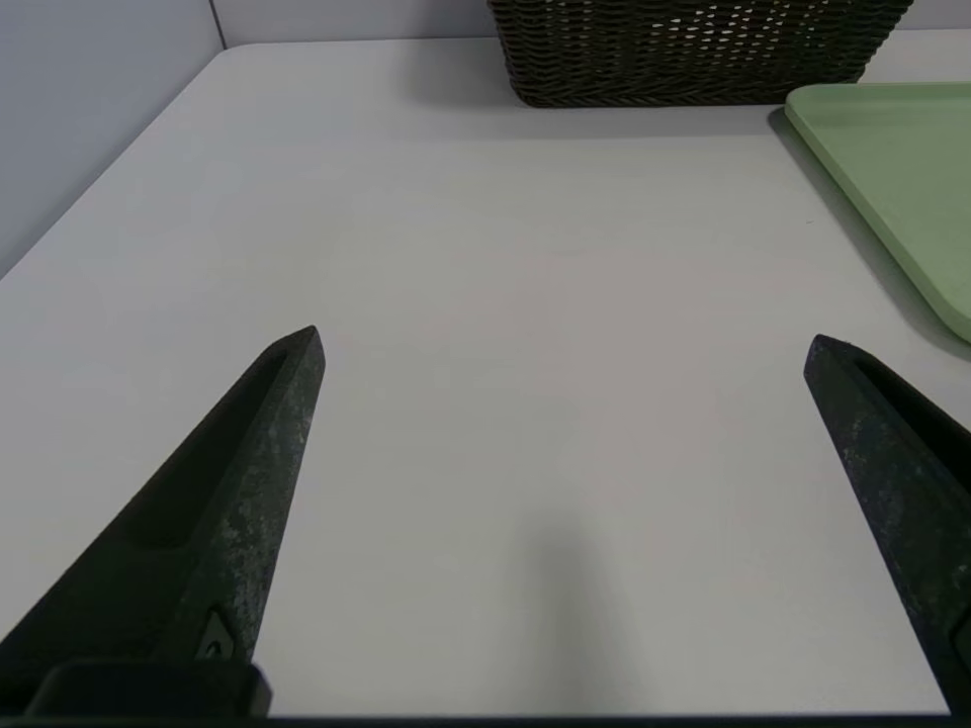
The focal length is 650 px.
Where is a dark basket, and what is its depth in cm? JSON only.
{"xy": [598, 52], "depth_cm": 41.3}
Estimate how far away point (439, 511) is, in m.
0.209
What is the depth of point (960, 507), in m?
0.079
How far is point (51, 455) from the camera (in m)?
0.232
